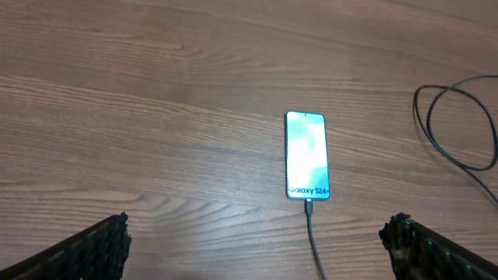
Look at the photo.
What is the distance between the camera and the phone?
a. 71.6 cm
b. 43.1 cm
Answer: b.
How far does the phone extend at its longest?
a. 24.7 cm
b. 9.9 cm
c. 15.7 cm
d. 6.3 cm
Answer: c.
